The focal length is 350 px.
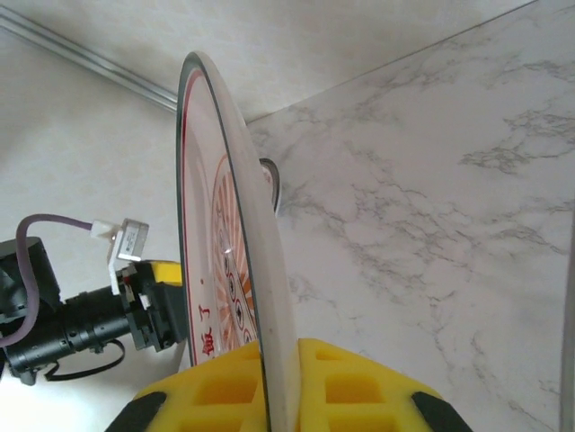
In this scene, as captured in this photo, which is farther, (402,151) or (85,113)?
(85,113)

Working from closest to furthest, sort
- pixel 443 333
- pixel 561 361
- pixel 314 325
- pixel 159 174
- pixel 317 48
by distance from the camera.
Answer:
pixel 561 361, pixel 443 333, pixel 314 325, pixel 317 48, pixel 159 174

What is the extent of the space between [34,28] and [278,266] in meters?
0.805

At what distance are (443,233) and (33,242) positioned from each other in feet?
1.317

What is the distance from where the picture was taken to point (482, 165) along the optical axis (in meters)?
0.350

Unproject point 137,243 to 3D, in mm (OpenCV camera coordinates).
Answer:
(-162, 26, 379)

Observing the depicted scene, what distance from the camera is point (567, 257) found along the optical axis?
27.4cm

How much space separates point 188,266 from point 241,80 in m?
0.539

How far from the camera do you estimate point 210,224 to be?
0.169 meters

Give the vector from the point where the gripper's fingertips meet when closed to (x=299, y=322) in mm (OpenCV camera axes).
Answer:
(17, 109, 402)

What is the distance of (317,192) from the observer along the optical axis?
54.9 cm

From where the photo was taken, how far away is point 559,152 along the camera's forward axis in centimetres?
30.0

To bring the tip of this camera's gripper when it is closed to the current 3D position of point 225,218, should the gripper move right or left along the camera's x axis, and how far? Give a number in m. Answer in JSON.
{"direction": "left", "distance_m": 0.027}

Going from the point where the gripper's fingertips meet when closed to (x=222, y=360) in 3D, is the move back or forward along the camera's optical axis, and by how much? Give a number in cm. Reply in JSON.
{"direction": "back", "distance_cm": 1.7}

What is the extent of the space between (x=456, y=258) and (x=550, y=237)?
79 mm

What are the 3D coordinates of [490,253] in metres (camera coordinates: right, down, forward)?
(0.185, 0.031, 0.320)

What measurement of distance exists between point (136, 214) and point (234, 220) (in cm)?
69.5

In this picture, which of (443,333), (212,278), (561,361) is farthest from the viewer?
(443,333)

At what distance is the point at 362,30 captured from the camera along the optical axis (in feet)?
1.492

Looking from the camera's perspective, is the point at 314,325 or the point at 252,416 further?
the point at 314,325

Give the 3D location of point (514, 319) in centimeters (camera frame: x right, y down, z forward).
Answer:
(18.8, 8.3, 29.0)

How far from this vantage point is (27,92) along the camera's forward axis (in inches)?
25.60

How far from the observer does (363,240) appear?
0.447 metres

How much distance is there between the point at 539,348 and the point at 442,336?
0.259 feet

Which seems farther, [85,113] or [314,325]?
[85,113]

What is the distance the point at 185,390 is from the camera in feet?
0.210

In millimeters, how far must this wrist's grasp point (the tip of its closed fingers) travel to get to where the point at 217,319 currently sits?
97
